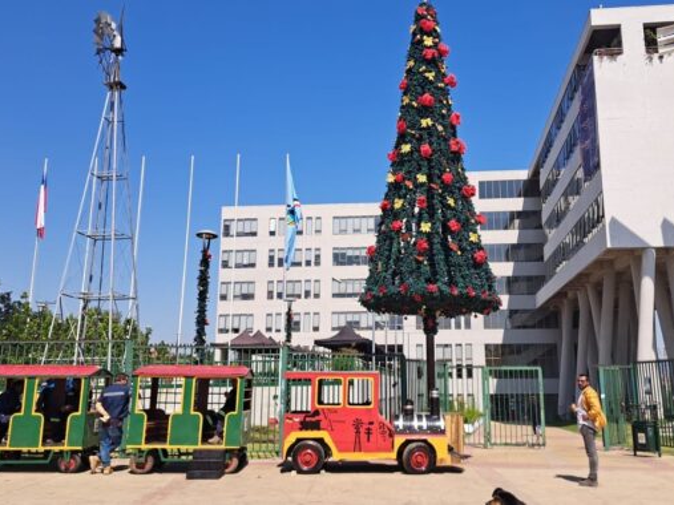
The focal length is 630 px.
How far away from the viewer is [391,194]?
17247mm

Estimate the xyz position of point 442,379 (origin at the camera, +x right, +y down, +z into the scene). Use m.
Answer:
(3.40, 4.11, 20.06)

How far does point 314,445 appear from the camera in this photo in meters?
13.2

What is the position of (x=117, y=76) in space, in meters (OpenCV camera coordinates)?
(-13.61, -10.98, 40.28)

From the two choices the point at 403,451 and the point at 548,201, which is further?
the point at 548,201

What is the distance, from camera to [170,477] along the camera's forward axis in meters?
13.2

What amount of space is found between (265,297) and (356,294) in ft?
32.6

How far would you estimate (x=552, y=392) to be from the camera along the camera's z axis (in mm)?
61012

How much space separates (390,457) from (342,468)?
144 cm

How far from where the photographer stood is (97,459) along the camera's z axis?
13902 millimetres

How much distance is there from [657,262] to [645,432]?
2396cm

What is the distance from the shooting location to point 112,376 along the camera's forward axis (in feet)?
50.7

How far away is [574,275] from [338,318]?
2974 centimetres

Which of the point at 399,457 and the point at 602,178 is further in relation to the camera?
the point at 602,178

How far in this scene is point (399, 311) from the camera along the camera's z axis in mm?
17307

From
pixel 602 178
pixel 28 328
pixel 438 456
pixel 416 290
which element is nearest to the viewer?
pixel 438 456

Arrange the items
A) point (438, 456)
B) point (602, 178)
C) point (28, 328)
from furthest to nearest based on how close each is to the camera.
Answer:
point (28, 328), point (602, 178), point (438, 456)

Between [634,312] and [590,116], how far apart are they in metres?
21.7

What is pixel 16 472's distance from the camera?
556 inches

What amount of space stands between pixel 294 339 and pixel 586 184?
37.2 meters

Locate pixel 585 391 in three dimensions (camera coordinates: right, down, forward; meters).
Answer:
(4.86, 2.72, 11.93)

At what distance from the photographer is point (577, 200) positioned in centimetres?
3990

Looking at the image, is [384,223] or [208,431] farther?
[384,223]
